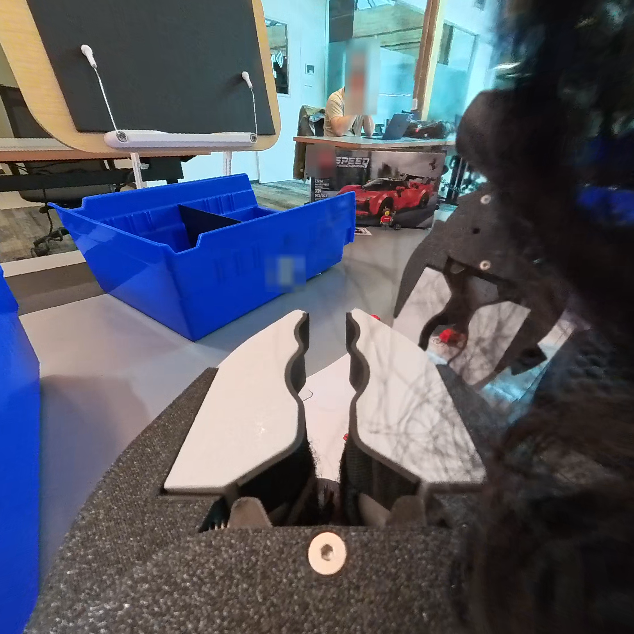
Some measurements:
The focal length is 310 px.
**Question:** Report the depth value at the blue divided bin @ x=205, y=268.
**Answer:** 284 mm.

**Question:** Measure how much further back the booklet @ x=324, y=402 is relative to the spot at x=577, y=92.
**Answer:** 184 mm.

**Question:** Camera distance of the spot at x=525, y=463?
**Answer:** 62 mm.

